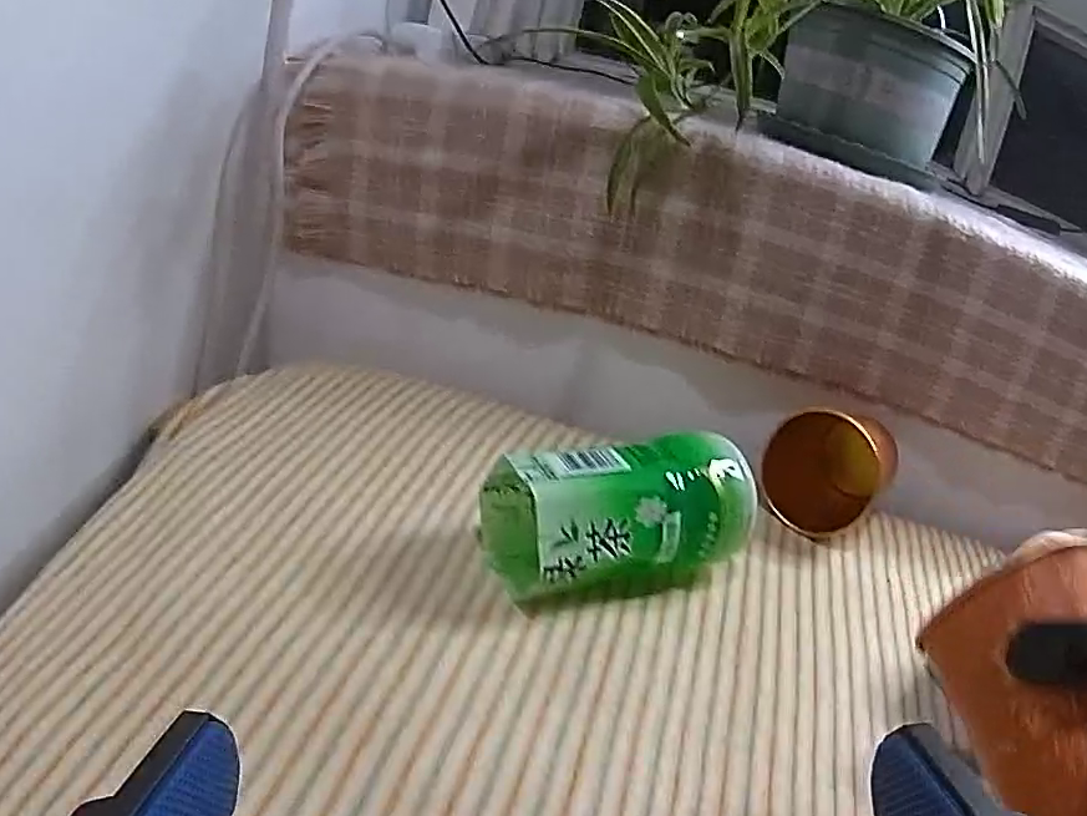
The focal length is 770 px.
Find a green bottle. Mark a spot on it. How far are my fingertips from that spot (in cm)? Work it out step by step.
Where the fingertips would meet: at (543, 706), depth ≈ 13.1 cm
Green bottle: at (671, 503), depth ≈ 32.9 cm
Ahead = object depth − fingertip depth = 32.9 − 13.1 = 19.8 cm
Right of the fingertips ≈ 5.5 cm
Down from the fingertips ≈ -3.6 cm
Distance = √(ahead² + right² + down²) = √(19.8² + 5.5² + (-3.6)²) = 20.9 cm
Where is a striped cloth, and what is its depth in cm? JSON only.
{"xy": [768, 257], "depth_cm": 42.0}
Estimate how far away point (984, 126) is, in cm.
94.0
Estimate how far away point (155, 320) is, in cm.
39.9
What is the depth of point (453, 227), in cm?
44.7
